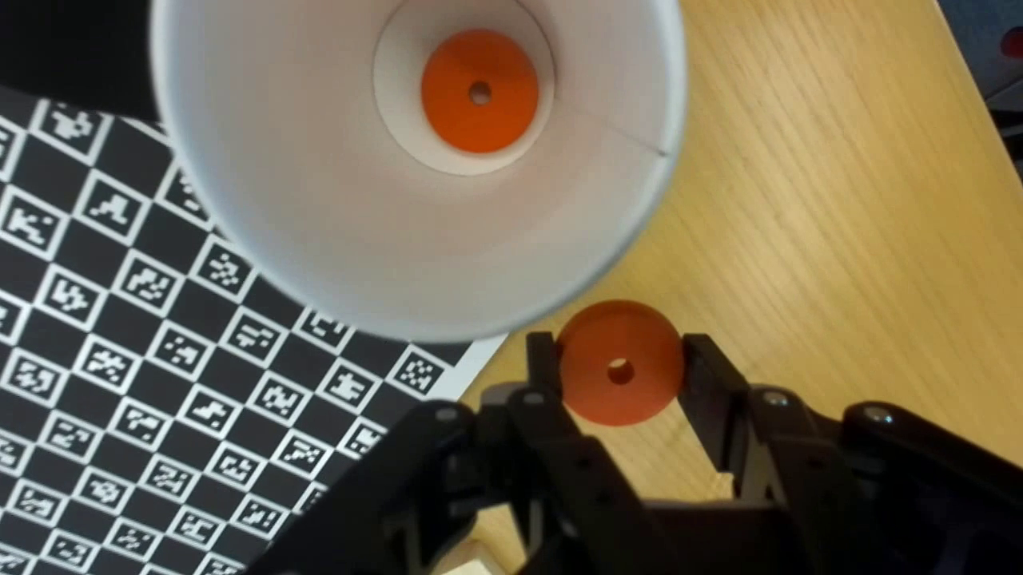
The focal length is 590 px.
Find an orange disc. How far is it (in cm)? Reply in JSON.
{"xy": [591, 387], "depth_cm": 16.7}
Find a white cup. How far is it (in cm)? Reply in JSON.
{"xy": [304, 239], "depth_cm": 12.2}
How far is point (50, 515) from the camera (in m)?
0.247
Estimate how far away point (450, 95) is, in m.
0.189
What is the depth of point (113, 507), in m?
0.247
